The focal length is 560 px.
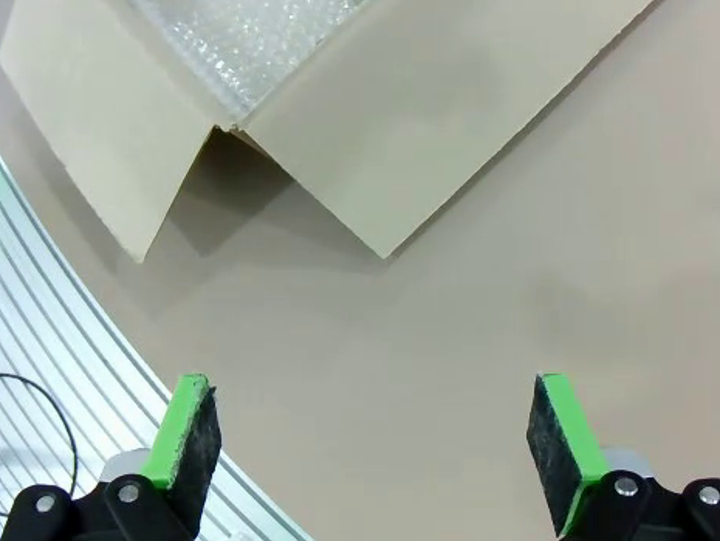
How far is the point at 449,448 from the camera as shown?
367 mm

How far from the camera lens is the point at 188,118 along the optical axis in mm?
292

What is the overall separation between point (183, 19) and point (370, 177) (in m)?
0.22

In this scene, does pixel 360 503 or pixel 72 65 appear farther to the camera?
pixel 360 503

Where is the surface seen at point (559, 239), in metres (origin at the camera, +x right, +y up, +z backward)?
(0.132, 0.020, -0.355)

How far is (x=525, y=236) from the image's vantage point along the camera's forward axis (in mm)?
359

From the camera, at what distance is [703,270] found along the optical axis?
0.34 m

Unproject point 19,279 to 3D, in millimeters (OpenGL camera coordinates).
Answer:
(-422, -15, -605)

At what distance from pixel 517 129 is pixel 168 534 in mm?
322

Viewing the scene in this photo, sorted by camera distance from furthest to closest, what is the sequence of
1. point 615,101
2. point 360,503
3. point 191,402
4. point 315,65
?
point 360,503, point 615,101, point 315,65, point 191,402

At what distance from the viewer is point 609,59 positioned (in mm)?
349

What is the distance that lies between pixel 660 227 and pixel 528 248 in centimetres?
9.5

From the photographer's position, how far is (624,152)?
1.139ft

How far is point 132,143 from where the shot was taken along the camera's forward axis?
1.049 ft

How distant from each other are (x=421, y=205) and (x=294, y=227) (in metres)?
0.09

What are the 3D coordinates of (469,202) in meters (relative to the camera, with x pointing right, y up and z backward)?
(0.073, 0.045, -0.366)

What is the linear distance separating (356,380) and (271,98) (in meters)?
0.19

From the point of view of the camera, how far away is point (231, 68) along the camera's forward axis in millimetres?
389

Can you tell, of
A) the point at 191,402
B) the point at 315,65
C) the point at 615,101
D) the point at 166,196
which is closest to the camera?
the point at 191,402

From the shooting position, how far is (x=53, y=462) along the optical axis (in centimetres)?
59.6

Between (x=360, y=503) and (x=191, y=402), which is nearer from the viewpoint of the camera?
(x=191, y=402)

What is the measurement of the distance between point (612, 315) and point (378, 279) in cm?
16.0

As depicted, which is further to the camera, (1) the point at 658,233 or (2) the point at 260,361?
(2) the point at 260,361
